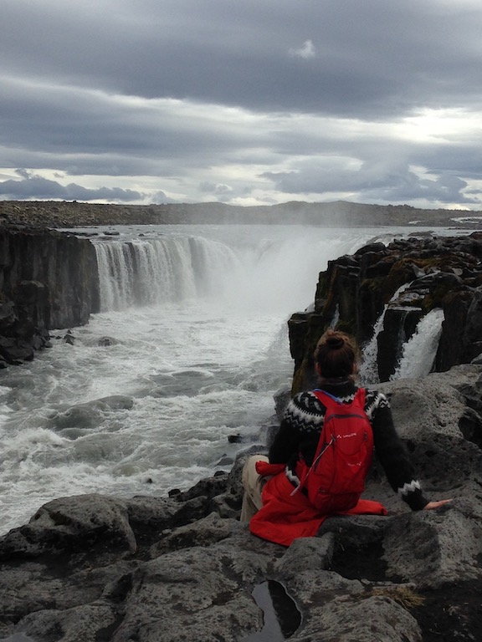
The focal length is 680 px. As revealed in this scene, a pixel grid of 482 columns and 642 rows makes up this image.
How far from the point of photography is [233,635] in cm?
433

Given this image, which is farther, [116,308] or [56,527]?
[116,308]

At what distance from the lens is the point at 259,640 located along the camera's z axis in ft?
14.2

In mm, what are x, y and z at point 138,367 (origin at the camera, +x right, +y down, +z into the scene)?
(-4254, 1927, 28125)

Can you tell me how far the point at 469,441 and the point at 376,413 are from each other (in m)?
1.96

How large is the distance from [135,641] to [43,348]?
28925mm

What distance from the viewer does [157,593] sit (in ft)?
15.9

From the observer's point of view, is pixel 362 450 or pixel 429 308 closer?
pixel 362 450

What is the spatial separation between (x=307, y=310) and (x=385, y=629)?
22.0m

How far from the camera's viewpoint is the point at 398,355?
52.7 ft

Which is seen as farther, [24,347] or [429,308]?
[24,347]

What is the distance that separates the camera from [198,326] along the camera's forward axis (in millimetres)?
38625

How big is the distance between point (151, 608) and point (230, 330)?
3293cm

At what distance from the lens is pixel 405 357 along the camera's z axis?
51.7ft

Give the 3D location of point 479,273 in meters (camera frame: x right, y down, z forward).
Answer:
(5.99, -1.18, 16.98)

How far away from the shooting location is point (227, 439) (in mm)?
18719

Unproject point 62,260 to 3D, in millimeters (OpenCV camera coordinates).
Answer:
(-10133, -3441, 38438)

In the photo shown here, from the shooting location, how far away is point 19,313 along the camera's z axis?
1271 inches

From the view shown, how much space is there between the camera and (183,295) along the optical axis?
4825 cm

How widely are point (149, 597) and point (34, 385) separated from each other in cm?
2203

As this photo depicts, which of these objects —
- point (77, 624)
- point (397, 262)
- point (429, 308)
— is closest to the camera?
point (77, 624)

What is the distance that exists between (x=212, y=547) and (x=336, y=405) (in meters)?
1.73

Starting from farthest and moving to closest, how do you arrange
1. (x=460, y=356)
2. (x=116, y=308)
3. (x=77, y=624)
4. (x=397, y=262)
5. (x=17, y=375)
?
(x=116, y=308) → (x=17, y=375) → (x=397, y=262) → (x=460, y=356) → (x=77, y=624)
